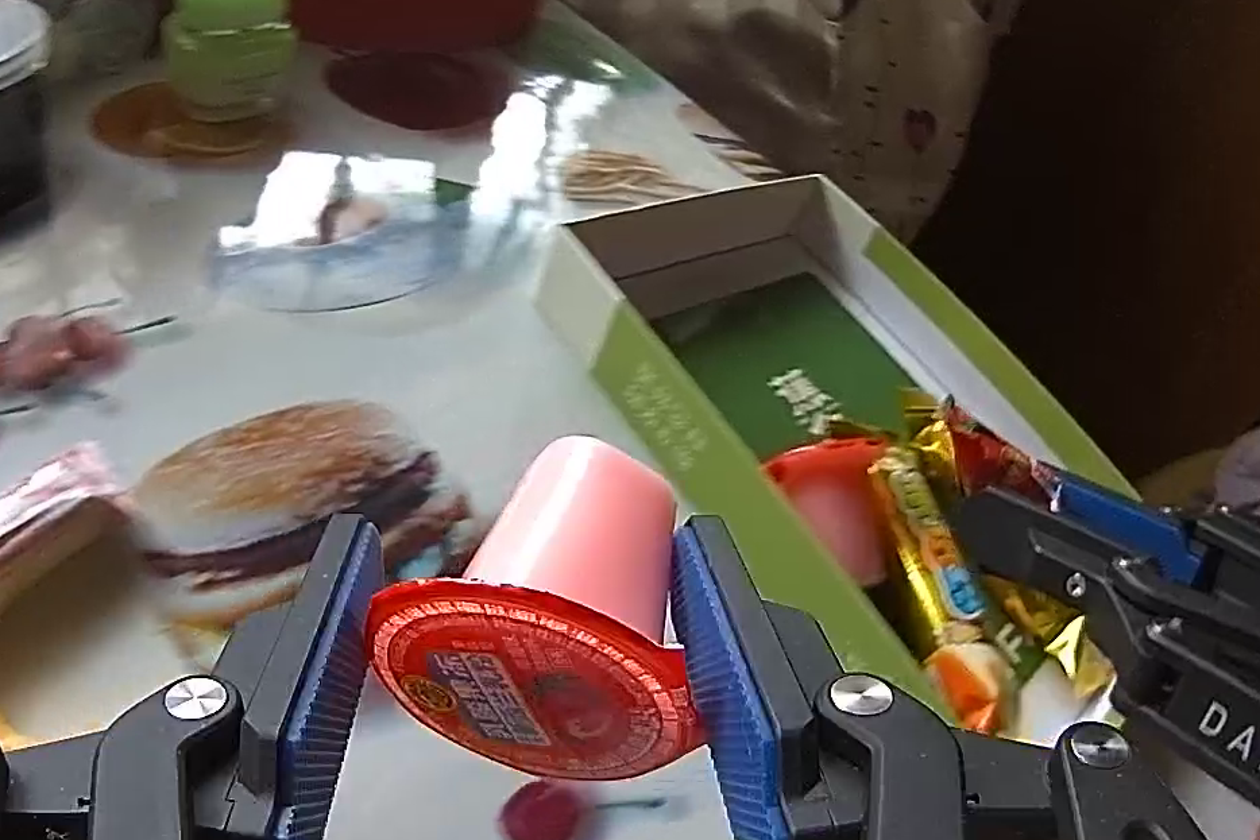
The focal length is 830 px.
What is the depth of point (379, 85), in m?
0.390
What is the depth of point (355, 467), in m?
0.236
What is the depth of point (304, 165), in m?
0.332
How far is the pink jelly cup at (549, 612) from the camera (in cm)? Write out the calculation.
Actual span ≈ 3.9 cm
Edge pixels: (367, 633), (666, 599)
Apparent span = √((666 - 367)² + (633 - 599)²) = 301 px
Distance from the camera = focal length × actual span / apparent span = 830 × 3.9 / 301 = 10.8 cm
